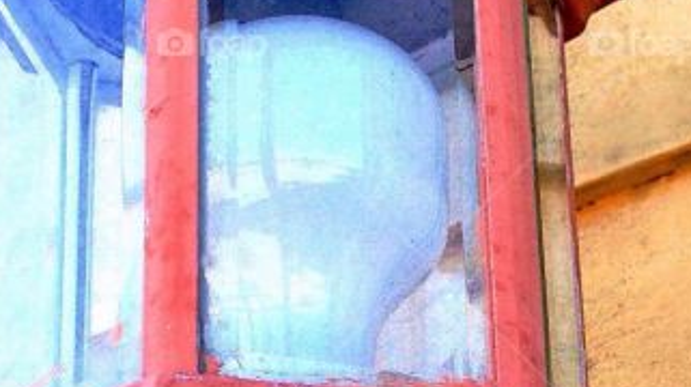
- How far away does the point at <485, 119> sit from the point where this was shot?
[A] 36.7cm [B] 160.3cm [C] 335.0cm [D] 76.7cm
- D
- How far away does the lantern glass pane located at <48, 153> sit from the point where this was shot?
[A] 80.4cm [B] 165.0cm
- A
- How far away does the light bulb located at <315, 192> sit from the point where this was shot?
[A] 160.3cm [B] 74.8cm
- B
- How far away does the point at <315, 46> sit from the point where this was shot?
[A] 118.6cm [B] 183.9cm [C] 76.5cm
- C
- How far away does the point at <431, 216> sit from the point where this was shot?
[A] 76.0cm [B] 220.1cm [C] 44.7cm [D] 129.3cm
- A
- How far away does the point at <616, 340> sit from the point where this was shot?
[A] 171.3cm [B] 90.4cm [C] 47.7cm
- B
